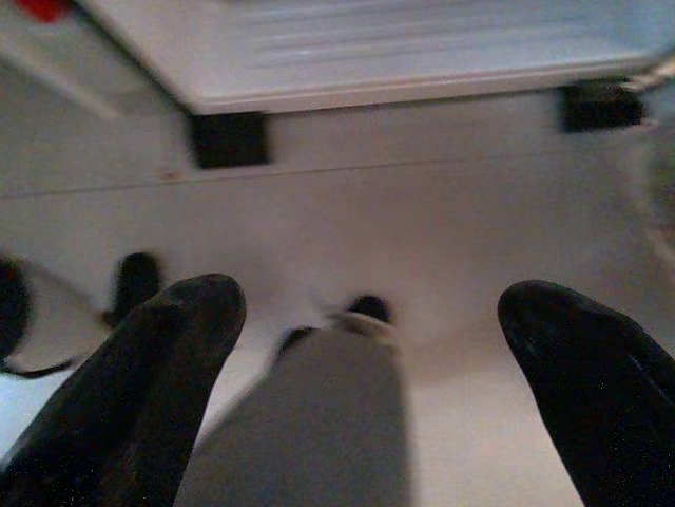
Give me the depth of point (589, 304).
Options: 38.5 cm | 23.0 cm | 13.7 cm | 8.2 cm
8.2 cm
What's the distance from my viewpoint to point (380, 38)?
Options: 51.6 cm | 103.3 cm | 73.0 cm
51.6 cm
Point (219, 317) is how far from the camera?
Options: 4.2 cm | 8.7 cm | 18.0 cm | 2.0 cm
8.7 cm
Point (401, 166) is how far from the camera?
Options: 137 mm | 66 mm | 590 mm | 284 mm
590 mm
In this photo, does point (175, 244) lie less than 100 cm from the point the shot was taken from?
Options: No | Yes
Yes
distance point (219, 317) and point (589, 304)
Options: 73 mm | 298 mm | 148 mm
73 mm
